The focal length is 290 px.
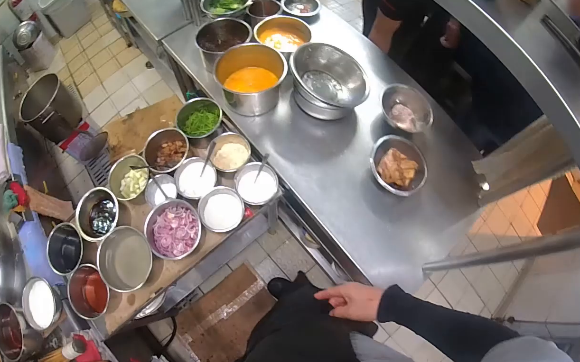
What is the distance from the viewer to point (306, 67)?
0.787 meters

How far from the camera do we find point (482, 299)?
147.4cm

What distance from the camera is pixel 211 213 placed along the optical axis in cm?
78.4

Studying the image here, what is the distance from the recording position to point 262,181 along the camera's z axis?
829mm

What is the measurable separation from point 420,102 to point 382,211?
0.366 metres

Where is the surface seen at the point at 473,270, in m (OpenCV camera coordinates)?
(1.218, 0.562, 1.582)

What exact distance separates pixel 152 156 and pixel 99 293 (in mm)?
487

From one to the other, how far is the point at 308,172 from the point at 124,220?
59.7 cm

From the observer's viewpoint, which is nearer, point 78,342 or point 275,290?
point 78,342

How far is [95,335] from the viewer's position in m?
0.663

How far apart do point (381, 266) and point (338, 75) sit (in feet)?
1.875

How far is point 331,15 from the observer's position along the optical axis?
4.079 ft

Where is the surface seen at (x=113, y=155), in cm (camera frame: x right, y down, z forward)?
(-115.4, -19.4, 166.9)

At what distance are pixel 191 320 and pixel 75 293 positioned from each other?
2.612 ft

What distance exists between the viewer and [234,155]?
858 millimetres

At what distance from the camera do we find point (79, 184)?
1.494 m

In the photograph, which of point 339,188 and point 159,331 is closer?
point 339,188

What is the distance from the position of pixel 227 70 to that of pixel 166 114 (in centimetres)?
108.3

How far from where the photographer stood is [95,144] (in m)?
1.458

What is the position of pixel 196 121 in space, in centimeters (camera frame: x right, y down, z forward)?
(-29.5, -19.4, 88.5)
